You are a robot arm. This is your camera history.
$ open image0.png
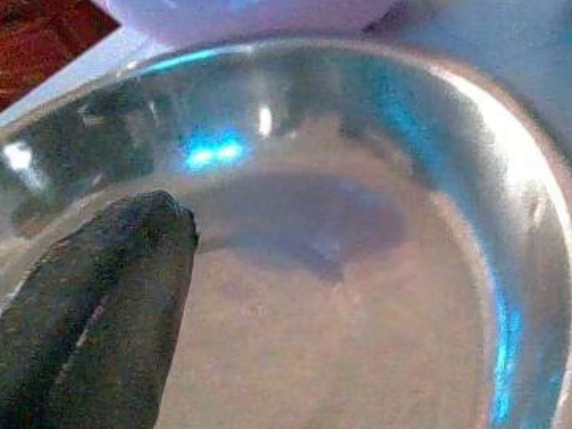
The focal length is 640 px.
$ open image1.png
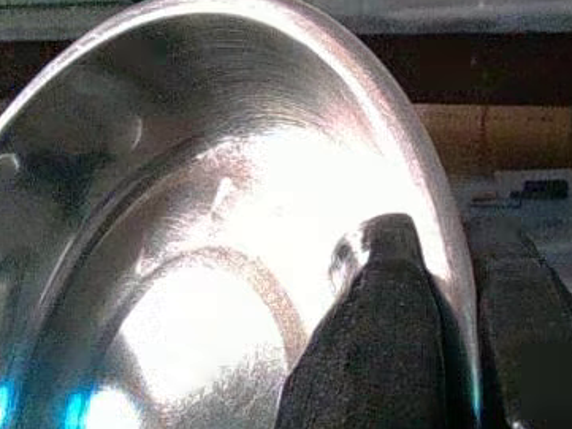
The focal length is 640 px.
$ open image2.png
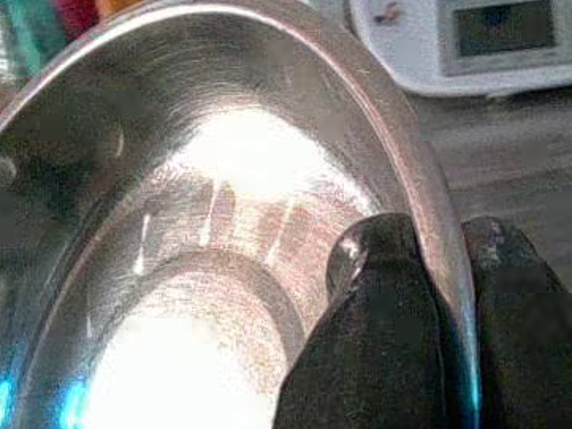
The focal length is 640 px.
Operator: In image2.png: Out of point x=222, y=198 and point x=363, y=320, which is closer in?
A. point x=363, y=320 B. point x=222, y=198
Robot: A
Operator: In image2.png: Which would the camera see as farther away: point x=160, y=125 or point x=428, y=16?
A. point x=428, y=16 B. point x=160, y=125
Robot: A
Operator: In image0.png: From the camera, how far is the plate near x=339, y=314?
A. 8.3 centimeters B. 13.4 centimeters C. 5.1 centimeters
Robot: B
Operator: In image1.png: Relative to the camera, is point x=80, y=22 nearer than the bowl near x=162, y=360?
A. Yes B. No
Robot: B
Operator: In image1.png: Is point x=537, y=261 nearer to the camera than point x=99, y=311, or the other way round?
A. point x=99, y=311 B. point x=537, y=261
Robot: B
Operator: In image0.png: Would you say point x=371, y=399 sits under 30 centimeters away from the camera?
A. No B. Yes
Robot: B
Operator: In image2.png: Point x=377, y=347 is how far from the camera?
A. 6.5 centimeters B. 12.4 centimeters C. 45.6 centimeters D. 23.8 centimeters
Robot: A
